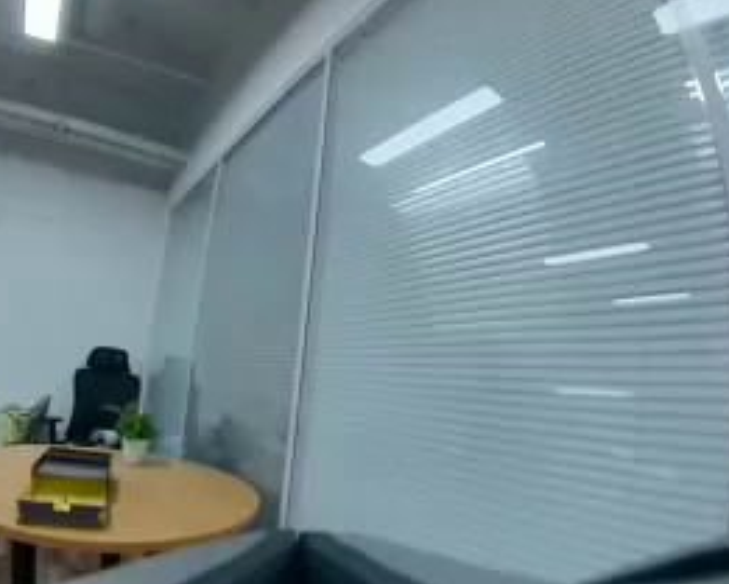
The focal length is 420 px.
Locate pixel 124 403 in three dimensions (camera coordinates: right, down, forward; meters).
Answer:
(-1.793, 0.843, 2.769)

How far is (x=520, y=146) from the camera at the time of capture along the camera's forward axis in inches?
34.48

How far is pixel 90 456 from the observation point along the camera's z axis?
102.8cm

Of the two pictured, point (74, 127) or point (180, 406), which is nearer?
point (180, 406)

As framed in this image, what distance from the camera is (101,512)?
2.387 feet

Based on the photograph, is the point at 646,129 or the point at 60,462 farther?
the point at 60,462

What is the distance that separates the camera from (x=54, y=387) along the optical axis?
2657mm

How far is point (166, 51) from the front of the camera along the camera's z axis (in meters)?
2.988

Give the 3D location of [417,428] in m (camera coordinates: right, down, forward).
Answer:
(0.125, 0.306, 0.927)

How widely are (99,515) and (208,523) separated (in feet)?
0.901

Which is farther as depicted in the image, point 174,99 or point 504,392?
point 174,99

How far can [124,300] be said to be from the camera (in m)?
3.110

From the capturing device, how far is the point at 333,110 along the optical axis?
1494mm

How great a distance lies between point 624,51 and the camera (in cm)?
72.1

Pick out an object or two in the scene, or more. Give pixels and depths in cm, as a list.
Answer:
- box [68,490]: 85.0 cm

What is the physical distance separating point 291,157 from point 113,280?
2286 millimetres

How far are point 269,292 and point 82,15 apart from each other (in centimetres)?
290.7

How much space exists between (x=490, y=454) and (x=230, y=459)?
116.5 cm
